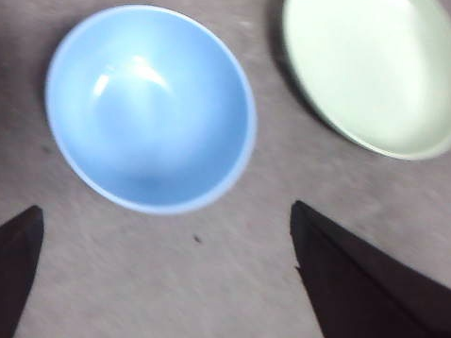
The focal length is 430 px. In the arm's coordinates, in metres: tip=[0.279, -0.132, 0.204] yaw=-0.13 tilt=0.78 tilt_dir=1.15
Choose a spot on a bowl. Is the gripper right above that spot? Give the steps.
Bowl: at (150, 108)
Going straight down, the gripper lands at: (97, 256)
Error right in the image ~ 0.033 m
Error up in the image ~ 0.107 m
Image right, in the arm's axes = (cos(yaw), sin(yaw)) = (cos(-0.13), sin(-0.13)) = (0.992, -0.130)
Image up, in the arm's axes = (-sin(yaw), cos(yaw)) = (0.130, 0.992)
Move = error right * image right + error up * image up = 0.033 * (0.992, -0.130) + 0.107 * (0.130, 0.992) = (0.047, 0.102) m
New position = tip + move = (0.279, -0.132) + (0.047, 0.102) = (0.326, -0.030) m
Length of the move = sqrt(0.047**2 + 0.102**2) = 0.112 m
Lined up (within 0.02 m)? 0.112 >= 0.02, so no
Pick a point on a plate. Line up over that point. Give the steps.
Plate: at (374, 51)
Going straight down, the gripper lands at: (97, 256)
Error right in the image ~ 0.257 m
Error up in the image ~ 0.191 m
Image right, in the arm's axes = (cos(yaw), sin(yaw)) = (cos(-0.13), sin(-0.13)) = (0.992, -0.130)
Image up, in the arm's axes = (-sin(yaw), cos(yaw)) = (0.130, 0.992)
Move = error right * image right + error up * image up = 0.257 * (0.992, -0.130) + 0.191 * (0.130, 0.992) = (0.280, 0.156) m
New position = tip + move = (0.279, -0.132) + (0.280, 0.156) = (0.559, 0.024) m
Length of the move = sqrt(0.280**2 + 0.156**2) = 0.321 m
Lined up before moving (within 0.02 m)? 0.321 >= 0.02, so no
